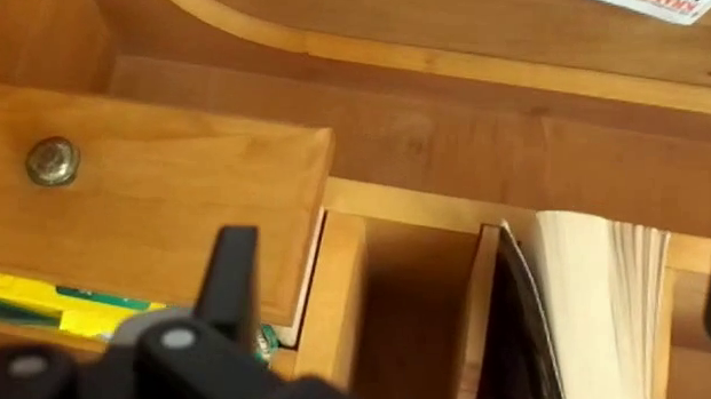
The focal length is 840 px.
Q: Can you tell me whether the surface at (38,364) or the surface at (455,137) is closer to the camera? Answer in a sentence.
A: It's the surface at (38,364).
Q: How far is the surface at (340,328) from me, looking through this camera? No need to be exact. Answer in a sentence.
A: It's about 39 cm away.
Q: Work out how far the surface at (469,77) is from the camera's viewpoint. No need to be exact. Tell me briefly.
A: 55 cm or so.
